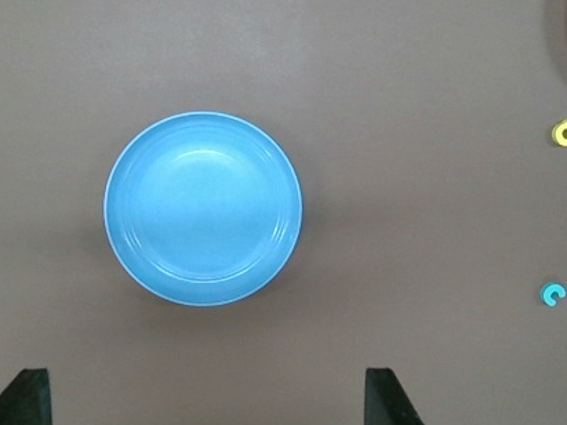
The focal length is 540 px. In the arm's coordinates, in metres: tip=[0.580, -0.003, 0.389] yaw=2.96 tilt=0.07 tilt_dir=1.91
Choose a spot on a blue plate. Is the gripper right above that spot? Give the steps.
Blue plate: pixel (203, 206)
Where the gripper would land: (220, 184)
Gap right in the picture ≈ -0.018 m
Gap up in the picture ≈ -0.023 m
Picture right, in the arm's axes = (cos(yaw), sin(yaw)) = (cos(2.96), sin(2.96)) = (-0.984, 0.181)
Picture up, in the arm's axes = (-sin(yaw), cos(yaw)) = (-0.181, -0.984)
Move = gap right × picture right + gap up × picture up = -0.018 × (-0.984, 0.181) + (-0.023) × (-0.181, -0.984) = (0.022, 0.019) m
Target = tip + move = (0.580, -0.003) + (0.022, 0.019) = (0.602, 0.016) m
Length of the move = √(0.022² + 0.019²) = 0.029 m
Lined up (within 0.02 m)? 0.029 ≥ 0.02, so no
